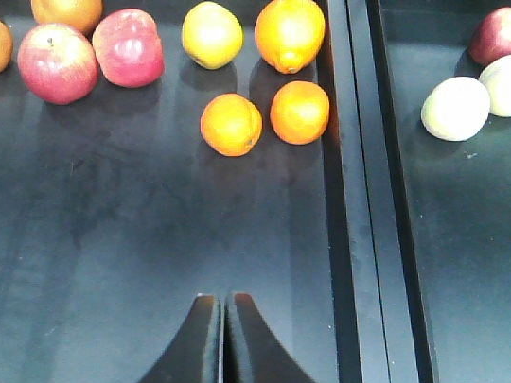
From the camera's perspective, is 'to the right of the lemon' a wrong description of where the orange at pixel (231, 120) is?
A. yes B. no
A. yes
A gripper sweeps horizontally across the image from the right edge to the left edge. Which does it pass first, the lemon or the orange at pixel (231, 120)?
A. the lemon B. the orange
A. the lemon
